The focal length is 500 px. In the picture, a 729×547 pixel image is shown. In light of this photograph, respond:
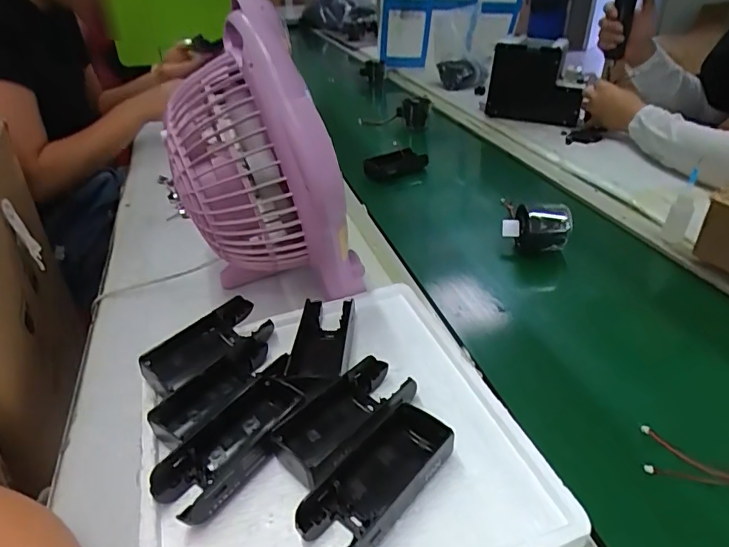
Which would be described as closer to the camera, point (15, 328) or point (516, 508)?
point (516, 508)

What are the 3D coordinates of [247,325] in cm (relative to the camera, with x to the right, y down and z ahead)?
(-10.9, 4.8, 46.5)

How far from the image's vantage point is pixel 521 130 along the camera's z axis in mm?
1019

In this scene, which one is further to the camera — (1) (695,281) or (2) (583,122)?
(2) (583,122)

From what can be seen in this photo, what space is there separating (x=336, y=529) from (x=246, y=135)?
297mm

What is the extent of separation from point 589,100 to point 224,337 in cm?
85.6

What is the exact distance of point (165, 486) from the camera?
320mm

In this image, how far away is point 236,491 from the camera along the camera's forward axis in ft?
1.07

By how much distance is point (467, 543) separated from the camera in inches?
11.66

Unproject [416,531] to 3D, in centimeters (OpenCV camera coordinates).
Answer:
(3.1, 15.7, 30.5)

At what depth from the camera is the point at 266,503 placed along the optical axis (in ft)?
1.06

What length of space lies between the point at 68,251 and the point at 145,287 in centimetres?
44.0

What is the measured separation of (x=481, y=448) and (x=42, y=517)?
276 mm

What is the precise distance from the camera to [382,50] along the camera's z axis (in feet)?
5.59

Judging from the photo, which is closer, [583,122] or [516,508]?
[516,508]

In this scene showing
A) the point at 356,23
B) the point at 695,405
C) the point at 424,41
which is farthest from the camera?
the point at 356,23

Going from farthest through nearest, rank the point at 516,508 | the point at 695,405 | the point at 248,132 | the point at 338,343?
1. the point at 695,405
2. the point at 338,343
3. the point at 248,132
4. the point at 516,508

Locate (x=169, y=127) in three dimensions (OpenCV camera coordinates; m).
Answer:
(-0.164, -0.123, 0.421)

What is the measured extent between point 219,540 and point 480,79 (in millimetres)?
1302

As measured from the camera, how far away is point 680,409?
29.93 inches

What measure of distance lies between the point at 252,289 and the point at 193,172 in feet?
0.55

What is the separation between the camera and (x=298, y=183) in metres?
0.41

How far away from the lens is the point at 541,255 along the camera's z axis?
0.63 m
